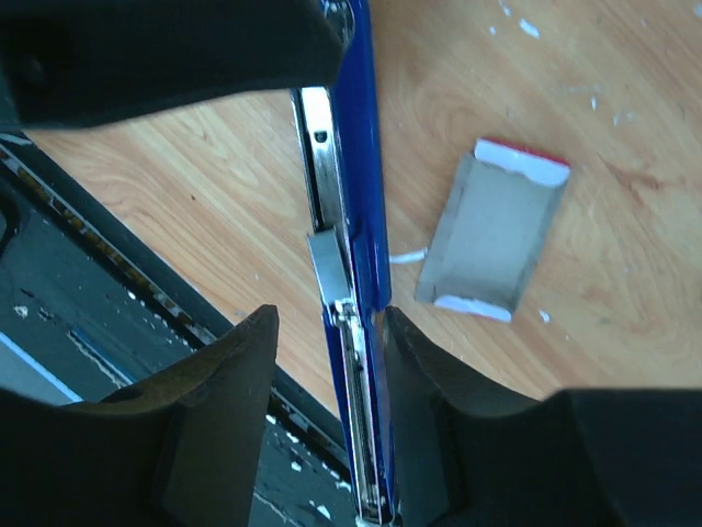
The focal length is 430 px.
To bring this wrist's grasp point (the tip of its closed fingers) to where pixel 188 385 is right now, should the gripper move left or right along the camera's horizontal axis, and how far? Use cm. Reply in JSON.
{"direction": "left", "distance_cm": 2.3}

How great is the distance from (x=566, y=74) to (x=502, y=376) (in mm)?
146

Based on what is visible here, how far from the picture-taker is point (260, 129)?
0.672ft

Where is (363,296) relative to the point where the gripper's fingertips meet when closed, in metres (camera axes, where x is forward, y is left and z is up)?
(0.047, -0.014, 0.003)

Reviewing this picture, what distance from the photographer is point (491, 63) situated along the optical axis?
0.17 metres

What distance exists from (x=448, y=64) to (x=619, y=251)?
0.11 m

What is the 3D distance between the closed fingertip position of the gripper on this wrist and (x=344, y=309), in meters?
0.05

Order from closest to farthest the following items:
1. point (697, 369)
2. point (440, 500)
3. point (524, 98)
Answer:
1. point (440, 500)
2. point (524, 98)
3. point (697, 369)

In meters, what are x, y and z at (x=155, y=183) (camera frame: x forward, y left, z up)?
(0.233, 0.106, 0.042)

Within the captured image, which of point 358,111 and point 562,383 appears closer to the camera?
point 358,111

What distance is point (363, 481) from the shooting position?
243mm

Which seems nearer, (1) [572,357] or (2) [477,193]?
(2) [477,193]

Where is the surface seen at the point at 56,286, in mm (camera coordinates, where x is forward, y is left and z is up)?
(283, 195, -17)

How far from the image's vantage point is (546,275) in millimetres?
197

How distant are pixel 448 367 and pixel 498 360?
0.14 m

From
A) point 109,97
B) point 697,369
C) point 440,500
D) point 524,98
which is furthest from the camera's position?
point 697,369

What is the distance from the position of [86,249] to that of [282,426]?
17.1cm

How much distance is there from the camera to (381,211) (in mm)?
198

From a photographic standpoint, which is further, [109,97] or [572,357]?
[572,357]

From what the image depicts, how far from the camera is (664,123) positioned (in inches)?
6.36

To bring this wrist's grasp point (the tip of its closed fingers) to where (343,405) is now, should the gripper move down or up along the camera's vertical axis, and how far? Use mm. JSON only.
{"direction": "down", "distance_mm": 57}

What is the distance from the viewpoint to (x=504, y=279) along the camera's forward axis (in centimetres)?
20.1

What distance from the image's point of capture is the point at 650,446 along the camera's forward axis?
0.102ft

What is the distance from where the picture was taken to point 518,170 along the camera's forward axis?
0.568 feet

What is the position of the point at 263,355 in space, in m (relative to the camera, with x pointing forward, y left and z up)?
(0.117, 0.023, -0.026)

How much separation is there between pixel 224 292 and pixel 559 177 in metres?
0.18

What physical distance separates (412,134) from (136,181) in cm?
15.4
